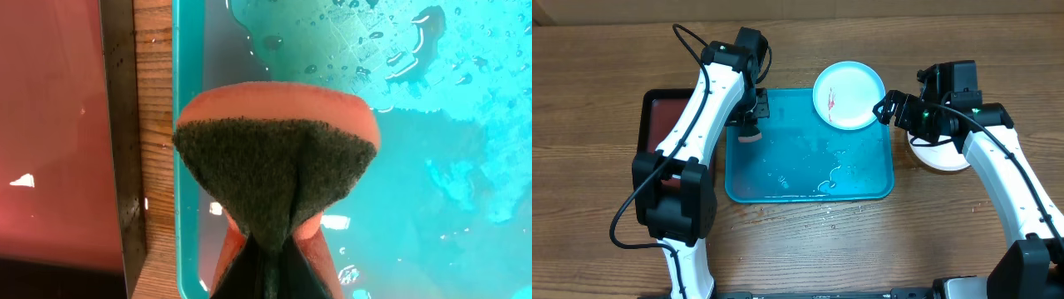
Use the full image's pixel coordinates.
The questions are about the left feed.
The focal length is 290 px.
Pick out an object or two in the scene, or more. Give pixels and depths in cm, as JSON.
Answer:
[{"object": "sponge", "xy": [278, 164], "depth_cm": 7.2}]

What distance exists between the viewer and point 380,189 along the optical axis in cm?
19.5

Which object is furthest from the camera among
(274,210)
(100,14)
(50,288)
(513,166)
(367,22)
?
(50,288)

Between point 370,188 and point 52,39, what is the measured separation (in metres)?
0.226

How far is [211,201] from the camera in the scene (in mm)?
211

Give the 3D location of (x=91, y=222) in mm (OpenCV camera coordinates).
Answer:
(-138, 58, 227)

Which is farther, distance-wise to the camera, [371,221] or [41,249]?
[41,249]

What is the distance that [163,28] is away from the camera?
0.560ft

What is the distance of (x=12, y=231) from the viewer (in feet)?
0.772

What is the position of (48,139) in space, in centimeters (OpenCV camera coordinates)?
(-15.3, -0.7, 20.2)

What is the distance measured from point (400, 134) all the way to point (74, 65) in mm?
211

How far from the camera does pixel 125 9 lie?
0.518ft

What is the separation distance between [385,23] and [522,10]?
0.232 feet

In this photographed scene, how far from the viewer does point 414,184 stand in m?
0.191

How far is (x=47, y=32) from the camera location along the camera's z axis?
17.5 centimetres

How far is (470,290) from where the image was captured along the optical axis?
22.1cm

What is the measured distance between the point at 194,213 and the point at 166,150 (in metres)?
0.051

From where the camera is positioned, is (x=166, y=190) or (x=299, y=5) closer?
(x=299, y=5)
